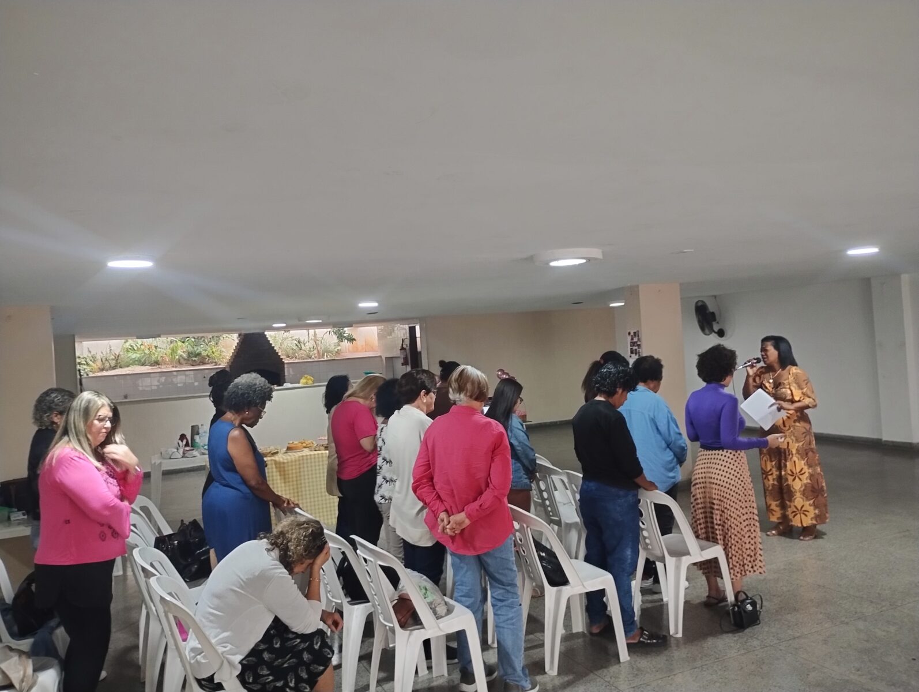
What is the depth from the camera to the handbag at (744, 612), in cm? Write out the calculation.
Edges: (743, 590), (743, 630)
Real span across the line of sight ≈ 23.0 cm
Span in pixels = 630 - 590 = 40 px
Focal length ≈ 740 px
Depth = focal length × real span / span in pixels = 740 × 23.0 / 40 = 425.5 cm
